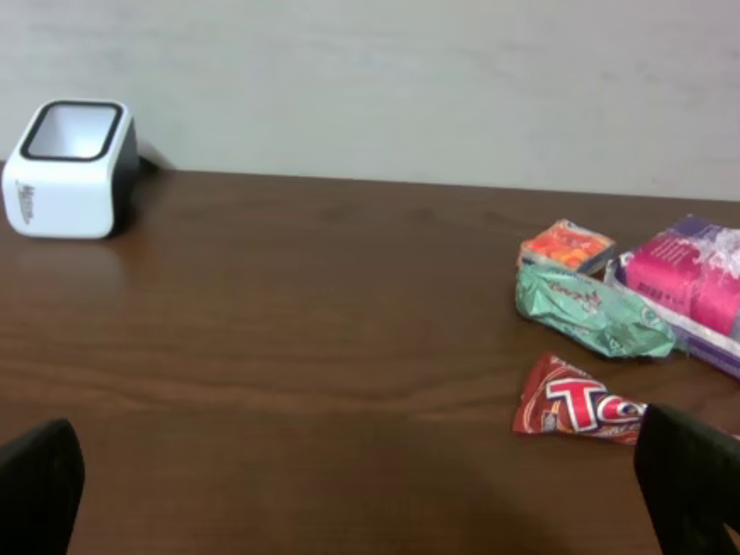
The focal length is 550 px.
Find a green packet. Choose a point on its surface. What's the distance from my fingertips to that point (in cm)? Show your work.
Where the fingertips would meet: pixel (346, 464), depth ≈ 9.5 cm
Green packet: pixel (603, 316), depth ≈ 38.0 cm
Ahead = object depth − fingertip depth = 38.0 − 9.5 = 28.5 cm
Right of the fingertips ≈ 17.7 cm
Down from the fingertips ≈ 0.3 cm
Straight-line distance = √(ahead² + right² + down²) = √(28.5² + 17.7² + 0.3²) = 33.6 cm
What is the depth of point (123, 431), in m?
0.301
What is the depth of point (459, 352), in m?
0.378
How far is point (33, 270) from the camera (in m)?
0.426
